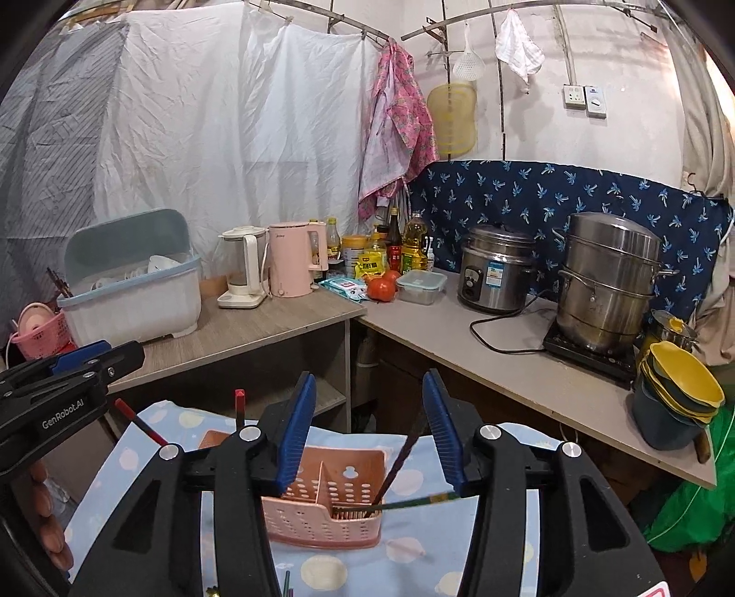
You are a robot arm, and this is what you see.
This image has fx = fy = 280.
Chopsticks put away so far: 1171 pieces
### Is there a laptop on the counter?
No, there isn't.

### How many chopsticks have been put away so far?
1171 pieces

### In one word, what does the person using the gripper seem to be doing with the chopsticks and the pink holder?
Sorting

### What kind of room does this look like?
A home kitchen

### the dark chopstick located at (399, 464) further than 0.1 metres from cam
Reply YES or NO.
YES

